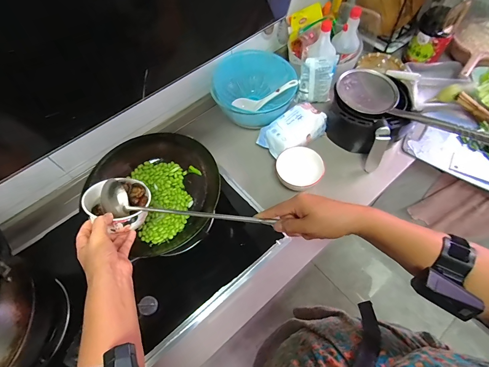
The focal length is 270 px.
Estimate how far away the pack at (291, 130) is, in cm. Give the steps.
Edge pixels: (263, 147), (322, 112)
Actual span across the line of sight ≈ 19.9 cm
Apparent span = √((322 − 263)² + (147 − 112)²) = 69 px
Depth = focal length × actual span / apparent span = 270 × 19.9 / 69 = 77.9 cm
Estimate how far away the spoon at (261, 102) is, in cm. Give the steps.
Edge pixels: (231, 105), (299, 82)
Actual span across the line of sight ≈ 21.7 cm
Apparent span = √((299 − 231)² + (105 − 82)²) = 72 px
Depth = focal length × actual span / apparent span = 270 × 21.7 / 72 = 81.4 cm
